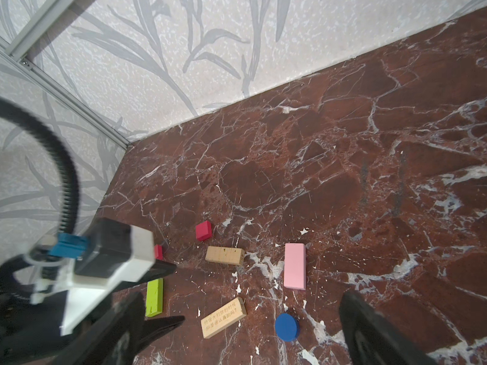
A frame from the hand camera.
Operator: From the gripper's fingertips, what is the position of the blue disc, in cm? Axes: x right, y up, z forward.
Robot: (6.5, -12.6, 18.4)
